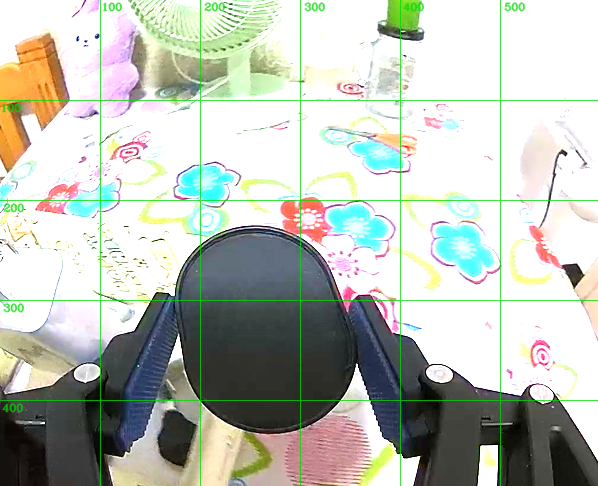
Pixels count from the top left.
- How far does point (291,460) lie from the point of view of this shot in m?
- Approximately 0.21 metres
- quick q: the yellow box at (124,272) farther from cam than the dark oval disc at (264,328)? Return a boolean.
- True
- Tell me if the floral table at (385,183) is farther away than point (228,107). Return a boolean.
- False
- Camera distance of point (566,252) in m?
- Approximately 1.08 metres
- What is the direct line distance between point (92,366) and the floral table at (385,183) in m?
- Approximately 0.38 metres
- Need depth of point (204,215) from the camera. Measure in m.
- Approximately 0.36 metres
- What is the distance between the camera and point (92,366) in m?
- Approximately 0.08 metres
